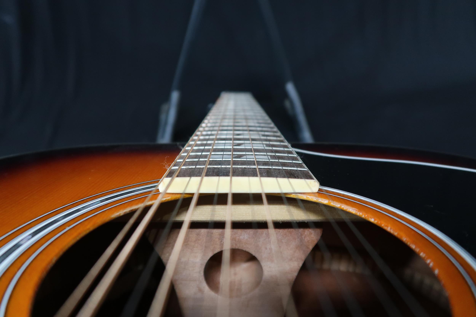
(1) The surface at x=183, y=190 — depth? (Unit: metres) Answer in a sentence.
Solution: It's roughly 0.135 m from the lens.
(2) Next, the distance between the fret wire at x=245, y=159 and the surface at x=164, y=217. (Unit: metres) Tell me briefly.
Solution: roughly 0.042 m
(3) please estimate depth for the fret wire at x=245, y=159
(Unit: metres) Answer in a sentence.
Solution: That's 0.158 m.
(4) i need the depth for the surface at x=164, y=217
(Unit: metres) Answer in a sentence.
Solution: I'd estimate 0.143 m.
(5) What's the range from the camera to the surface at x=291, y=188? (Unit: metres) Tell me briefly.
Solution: Around 0.137 m.
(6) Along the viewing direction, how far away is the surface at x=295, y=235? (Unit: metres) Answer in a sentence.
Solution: I'd estimate 0.153 m.
